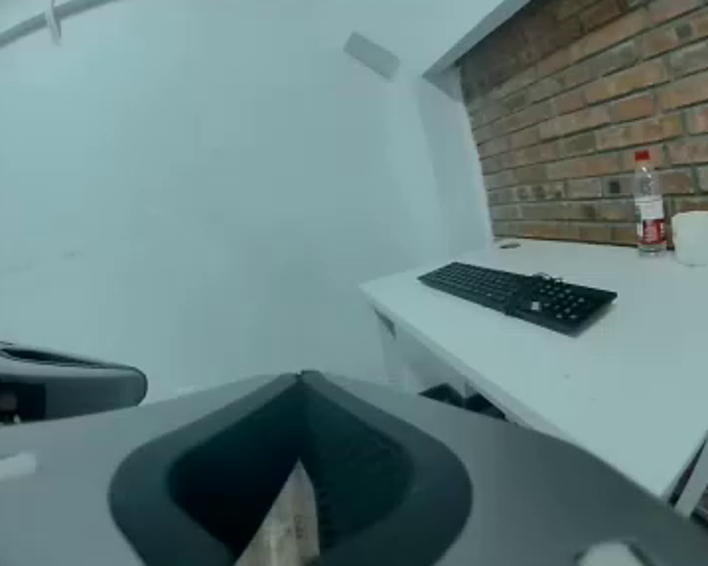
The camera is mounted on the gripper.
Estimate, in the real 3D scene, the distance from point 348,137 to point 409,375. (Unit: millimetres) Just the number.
1062

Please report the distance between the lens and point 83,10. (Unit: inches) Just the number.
25.2

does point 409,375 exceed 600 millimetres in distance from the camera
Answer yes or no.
Yes

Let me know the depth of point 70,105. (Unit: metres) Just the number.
0.748

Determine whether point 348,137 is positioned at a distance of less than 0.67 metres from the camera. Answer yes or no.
No

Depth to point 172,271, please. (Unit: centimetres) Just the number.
101.3

